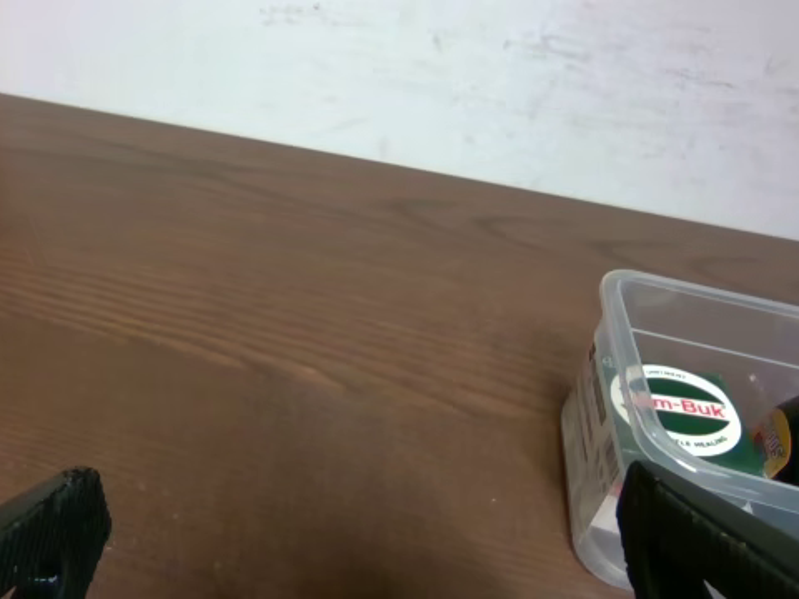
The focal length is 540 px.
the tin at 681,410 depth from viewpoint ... 10 in
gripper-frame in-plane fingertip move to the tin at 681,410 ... 6 in right / 3 in down
